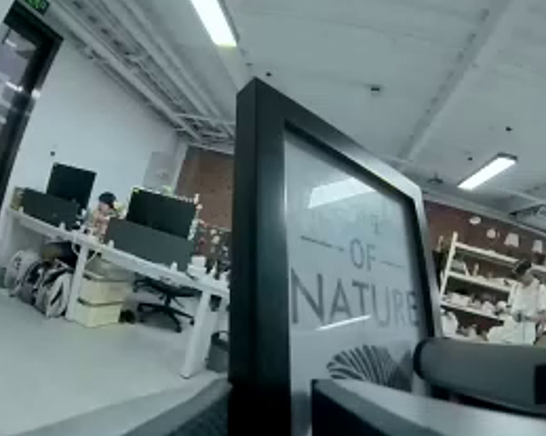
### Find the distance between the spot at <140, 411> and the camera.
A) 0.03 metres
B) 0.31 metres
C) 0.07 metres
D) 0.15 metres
C) 0.07 metres

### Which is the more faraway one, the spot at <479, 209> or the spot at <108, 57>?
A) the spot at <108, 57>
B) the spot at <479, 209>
B) the spot at <479, 209>

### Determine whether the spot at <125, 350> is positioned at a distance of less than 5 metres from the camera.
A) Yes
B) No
A) Yes

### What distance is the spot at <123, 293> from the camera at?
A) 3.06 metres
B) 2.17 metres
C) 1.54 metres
A) 3.06 metres

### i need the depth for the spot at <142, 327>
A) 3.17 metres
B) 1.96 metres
A) 3.17 metres

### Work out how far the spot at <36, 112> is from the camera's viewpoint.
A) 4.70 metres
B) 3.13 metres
B) 3.13 metres

